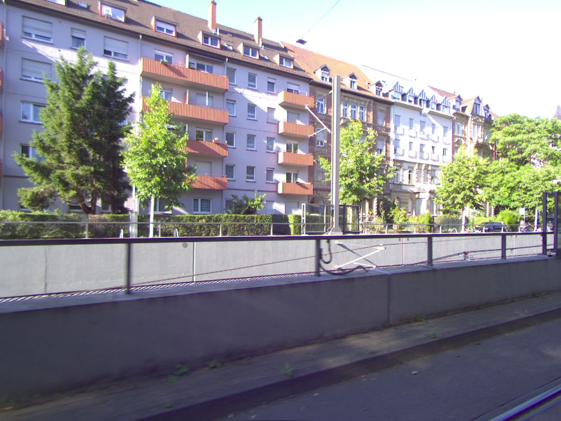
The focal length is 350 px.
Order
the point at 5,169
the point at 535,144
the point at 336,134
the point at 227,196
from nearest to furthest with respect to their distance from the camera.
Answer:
1. the point at 336,134
2. the point at 5,169
3. the point at 227,196
4. the point at 535,144

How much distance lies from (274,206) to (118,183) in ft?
51.6

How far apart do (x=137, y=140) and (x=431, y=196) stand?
37.9 meters

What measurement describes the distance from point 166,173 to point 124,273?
10097mm

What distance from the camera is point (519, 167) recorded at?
43.3 meters

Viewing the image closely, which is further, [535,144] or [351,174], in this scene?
[535,144]

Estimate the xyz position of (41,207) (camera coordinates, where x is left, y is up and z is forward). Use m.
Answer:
(14.22, 0.15, 20.26)

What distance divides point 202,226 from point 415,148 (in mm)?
32878

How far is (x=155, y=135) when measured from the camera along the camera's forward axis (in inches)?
719

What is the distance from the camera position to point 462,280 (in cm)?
511

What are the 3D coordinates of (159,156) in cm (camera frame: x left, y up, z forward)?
(646, 277, 1827)

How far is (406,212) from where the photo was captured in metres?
44.9

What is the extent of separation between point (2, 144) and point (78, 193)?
6.60m

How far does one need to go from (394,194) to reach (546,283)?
38.7m

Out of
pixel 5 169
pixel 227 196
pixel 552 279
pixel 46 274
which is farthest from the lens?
pixel 227 196

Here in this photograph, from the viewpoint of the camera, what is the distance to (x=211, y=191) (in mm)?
31027

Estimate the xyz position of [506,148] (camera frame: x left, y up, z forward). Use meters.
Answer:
(-31.24, 8.25, 48.31)

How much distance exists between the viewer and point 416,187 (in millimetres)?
45125

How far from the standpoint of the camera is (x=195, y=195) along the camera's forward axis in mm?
30442

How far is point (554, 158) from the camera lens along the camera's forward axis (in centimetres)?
4699

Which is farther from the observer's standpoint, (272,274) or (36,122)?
(36,122)

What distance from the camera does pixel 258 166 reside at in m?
33.6

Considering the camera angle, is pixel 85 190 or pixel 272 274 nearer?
pixel 272 274
